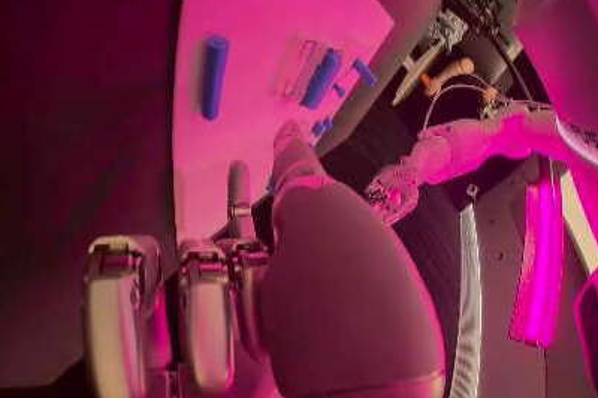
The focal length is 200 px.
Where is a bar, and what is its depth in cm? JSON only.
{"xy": [213, 75], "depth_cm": 11.2}
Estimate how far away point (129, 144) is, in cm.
11.6
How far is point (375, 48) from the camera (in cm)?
30.9
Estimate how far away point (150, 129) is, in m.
0.123
